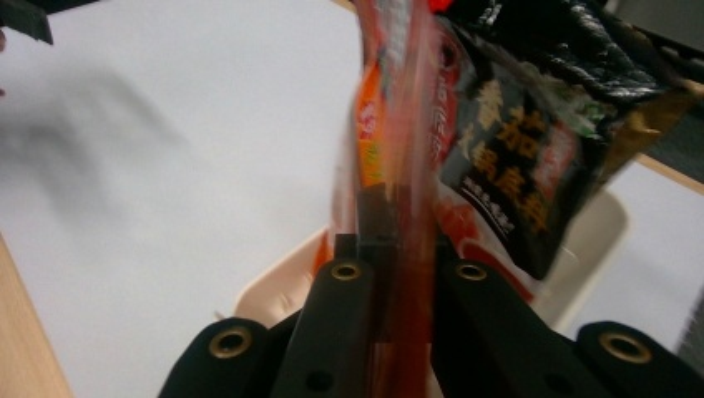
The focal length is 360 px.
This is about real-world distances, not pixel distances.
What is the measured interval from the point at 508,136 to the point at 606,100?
0.127 ft

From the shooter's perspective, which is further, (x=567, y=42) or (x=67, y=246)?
(x=67, y=246)

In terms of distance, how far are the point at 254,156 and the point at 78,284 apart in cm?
18.3

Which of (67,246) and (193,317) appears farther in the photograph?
(67,246)

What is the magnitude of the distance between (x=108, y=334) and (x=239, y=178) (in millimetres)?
165

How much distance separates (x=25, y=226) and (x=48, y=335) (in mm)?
113

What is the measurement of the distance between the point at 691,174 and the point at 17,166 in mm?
1742

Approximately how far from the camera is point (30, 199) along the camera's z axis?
0.329 m

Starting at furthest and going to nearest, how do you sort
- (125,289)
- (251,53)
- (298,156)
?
1. (251,53)
2. (298,156)
3. (125,289)

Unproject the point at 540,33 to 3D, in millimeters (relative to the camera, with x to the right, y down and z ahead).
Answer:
(62, -54, 117)

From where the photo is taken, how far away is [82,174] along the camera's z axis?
349 mm

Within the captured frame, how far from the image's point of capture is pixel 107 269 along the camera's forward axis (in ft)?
0.954

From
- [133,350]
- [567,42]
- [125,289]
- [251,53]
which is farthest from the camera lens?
[251,53]

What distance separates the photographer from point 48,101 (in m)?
0.412

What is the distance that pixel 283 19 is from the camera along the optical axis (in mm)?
538

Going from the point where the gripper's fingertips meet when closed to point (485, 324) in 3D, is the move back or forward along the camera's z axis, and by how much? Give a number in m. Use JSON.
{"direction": "back", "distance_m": 0.055}

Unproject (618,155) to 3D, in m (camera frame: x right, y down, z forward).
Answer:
(0.082, -0.013, 0.110)

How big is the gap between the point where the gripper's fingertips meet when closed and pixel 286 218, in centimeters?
22.3

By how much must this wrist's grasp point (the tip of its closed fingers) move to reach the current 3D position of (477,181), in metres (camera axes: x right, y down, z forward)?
(0.047, -0.014, 0.046)

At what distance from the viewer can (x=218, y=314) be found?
271 millimetres

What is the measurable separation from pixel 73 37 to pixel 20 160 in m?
0.233

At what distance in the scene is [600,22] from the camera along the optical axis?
0.107 meters

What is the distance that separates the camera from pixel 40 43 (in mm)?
481

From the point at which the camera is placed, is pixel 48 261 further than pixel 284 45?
No

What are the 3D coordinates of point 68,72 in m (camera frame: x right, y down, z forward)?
(-0.352, -0.158, 0.447)

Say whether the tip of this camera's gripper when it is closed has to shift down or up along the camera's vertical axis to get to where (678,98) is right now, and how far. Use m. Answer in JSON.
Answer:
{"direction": "up", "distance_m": 0.033}

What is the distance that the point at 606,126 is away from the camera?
0.346 ft
